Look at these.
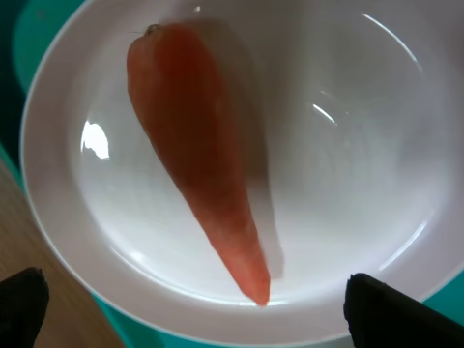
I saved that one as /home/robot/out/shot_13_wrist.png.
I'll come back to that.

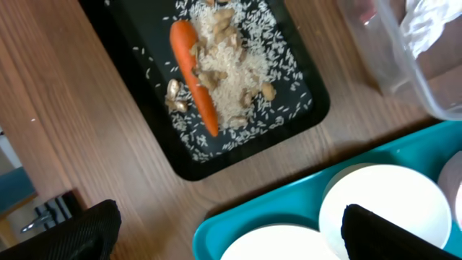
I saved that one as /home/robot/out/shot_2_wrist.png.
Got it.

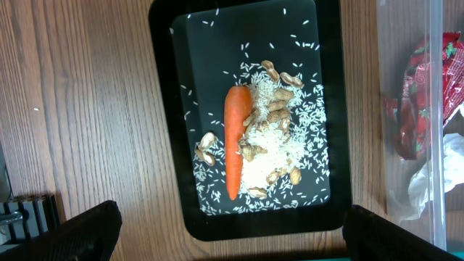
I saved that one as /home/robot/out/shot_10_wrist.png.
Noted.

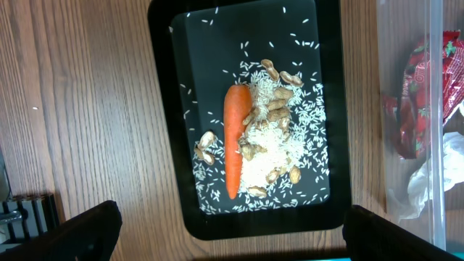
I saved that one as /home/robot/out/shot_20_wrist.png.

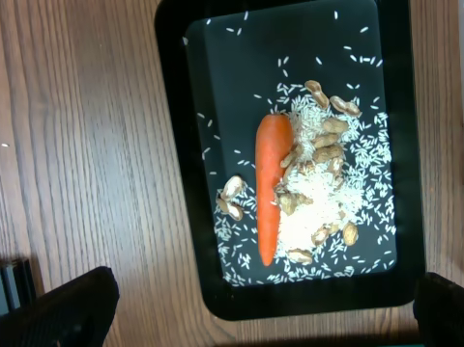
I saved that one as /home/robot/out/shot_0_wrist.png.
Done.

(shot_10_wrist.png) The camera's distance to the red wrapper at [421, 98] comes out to 22.7 centimetres.
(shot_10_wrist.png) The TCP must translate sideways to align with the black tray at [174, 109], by 6.9 centimetres to the left.
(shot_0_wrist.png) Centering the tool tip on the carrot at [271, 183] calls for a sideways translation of 0.4 centimetres to the right.
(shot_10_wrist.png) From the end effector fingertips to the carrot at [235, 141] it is 16.9 centimetres.
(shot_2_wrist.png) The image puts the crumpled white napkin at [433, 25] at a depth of 21.8 centimetres.
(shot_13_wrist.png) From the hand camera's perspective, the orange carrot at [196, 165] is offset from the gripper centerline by 2.5 centimetres up.
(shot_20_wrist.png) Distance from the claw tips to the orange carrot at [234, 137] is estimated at 17.0 centimetres.
